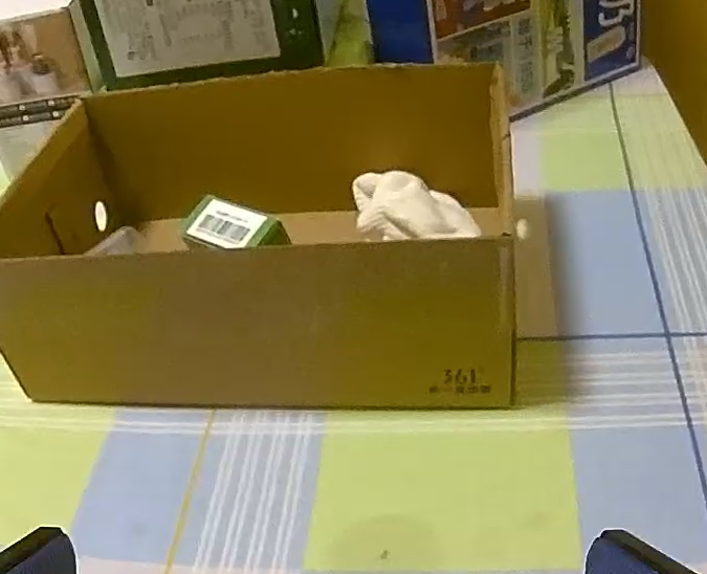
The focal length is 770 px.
The camera is separated from point <448, 181> by 61.3 centimeters.
Comparing point <240, 183> with point <181, 346>, the object at greater depth is point <240, 183>.
The distance between the lens and point <450, 487> is 43.1 centimeters.
Point <688, 435> lies at roughly 43.4 centimeters from the camera.
The camera's distance to point <248, 485> comes out to 44.9 centimeters.
The distance from point <450, 487> to point <248, 485> is 11.9 centimeters.
